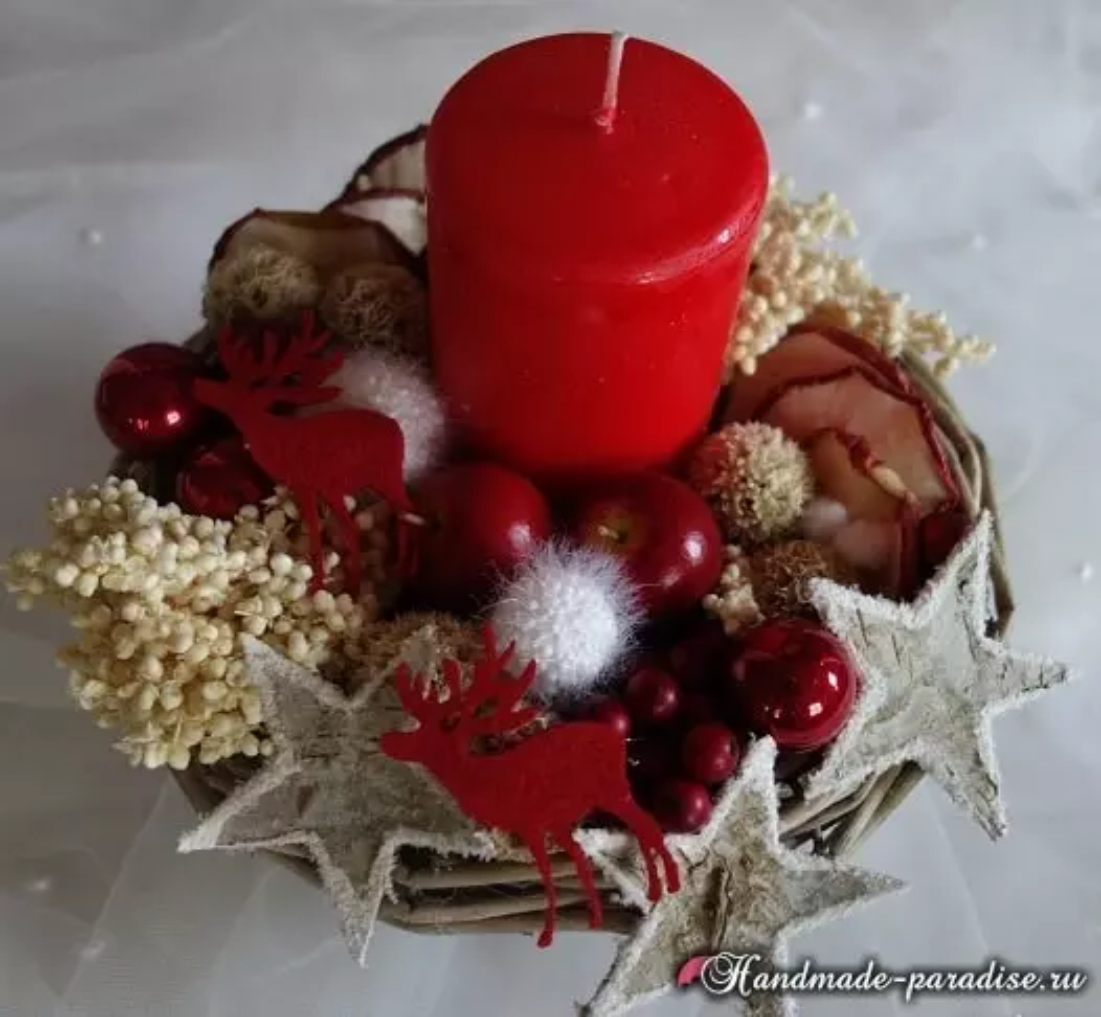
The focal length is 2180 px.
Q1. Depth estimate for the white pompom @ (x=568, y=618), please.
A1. 44.0 cm

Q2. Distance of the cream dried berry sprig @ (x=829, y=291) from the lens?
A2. 51.2 cm

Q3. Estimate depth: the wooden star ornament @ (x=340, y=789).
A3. 44.5 cm

